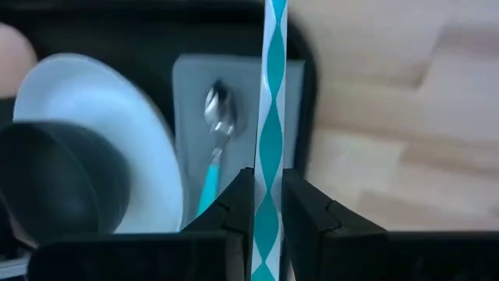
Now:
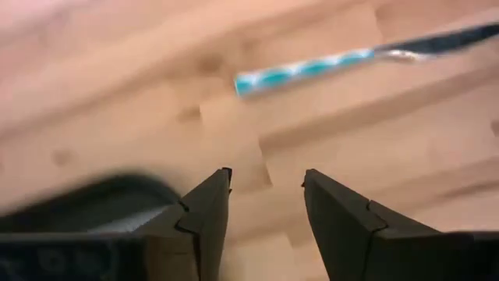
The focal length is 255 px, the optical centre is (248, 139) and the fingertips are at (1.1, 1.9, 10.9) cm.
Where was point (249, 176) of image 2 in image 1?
[398, 69]
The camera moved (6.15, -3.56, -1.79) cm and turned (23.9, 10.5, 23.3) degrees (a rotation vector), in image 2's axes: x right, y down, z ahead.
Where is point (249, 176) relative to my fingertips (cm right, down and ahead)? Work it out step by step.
Match in image 1: (398, 69)
Lens distortion: small
Corrected for the turn = (398, 69) rotated by (-23.9, -10.5, -23.3) degrees = (321, 138)
Parallax in x = 321 - 249 = 72 px
Pixels from centre = 321 - 248 = 73 px
Depth = (focal length × move right - pixels from centre × move ahead) / parallax = (255 × 6.15 - 73 × (-1.79)) / 72 = (1568.25 - (-130.67)) / 72 = 1698.92 / 72 = 23.6 cm
Right of the camera = (x - centre x) × depth / focal length = (249 - 248) × 23.6 / 255 = 0.1 cm
Down from the camera = (y - centre y) × depth / focal length = (176 - 139) × 23.6 / 255 = 3.4 cm
Offset = (right, down, depth) - fingertips = (0.1, 3.4, 23.6) - (1.1, 1.9, 10.9) = (-1.0, 1.5, 12.7) cm
Between the fingers? no
